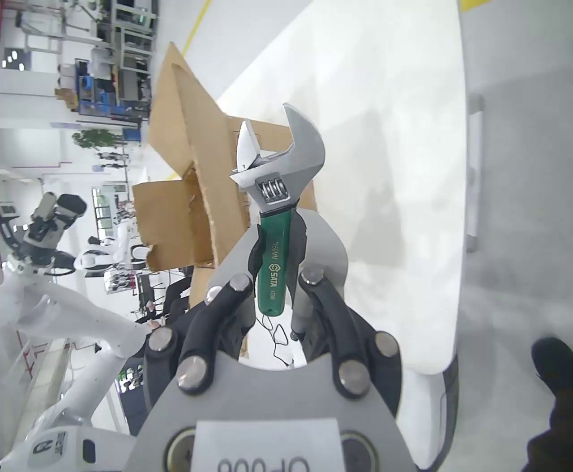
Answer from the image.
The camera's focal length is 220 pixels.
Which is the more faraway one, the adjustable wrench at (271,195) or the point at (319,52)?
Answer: The point at (319,52), I'd say.
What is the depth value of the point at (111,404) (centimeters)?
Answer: Depth: 406.5 centimeters.
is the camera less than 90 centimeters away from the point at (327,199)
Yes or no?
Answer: yes
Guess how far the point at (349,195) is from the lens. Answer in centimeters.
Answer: The point at (349,195) sits about 34.5 centimeters away.
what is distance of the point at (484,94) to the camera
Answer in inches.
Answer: The depth is 24.4 inches.
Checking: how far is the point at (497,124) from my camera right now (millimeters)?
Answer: It's 606 millimeters away.
